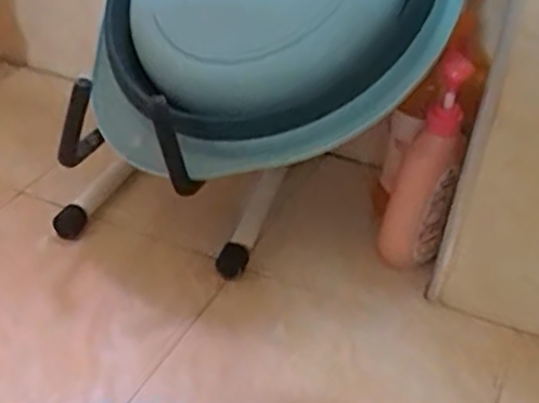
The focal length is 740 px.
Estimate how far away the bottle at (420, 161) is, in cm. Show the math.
Endpoints: (467, 57), (397, 267)
Actual size ≈ 23.0 cm
Size in the image = √((467 - 397)² + (267 - 57)²) = 221 px
Distance = focal length · actual size / size in the image = 740 · 23.0 / 221 = 77.0 cm
